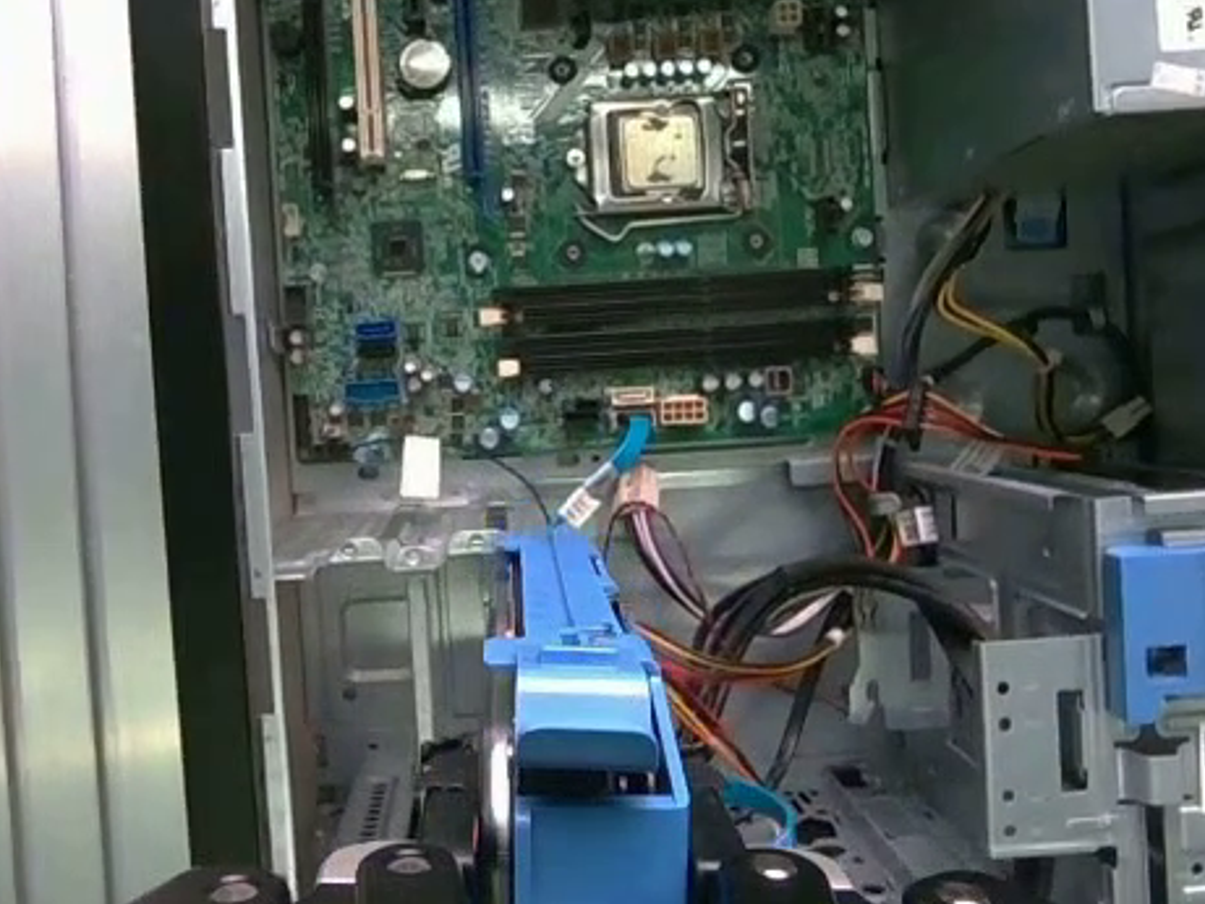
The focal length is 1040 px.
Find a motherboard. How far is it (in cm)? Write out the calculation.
Pixel: (573, 142)
Endpoints: (276, 164), (869, 132)
Size in pixels = √((869 − 276)² + (164 − 132)²) = 594 px
Real size ≈ 24.3 cm
Distance = focal length × real size ÷ size in pixels = 1040 × 24.3 ÷ 594 = 42.5 cm
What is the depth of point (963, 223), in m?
0.410
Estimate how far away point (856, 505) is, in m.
0.420
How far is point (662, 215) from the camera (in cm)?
42.1
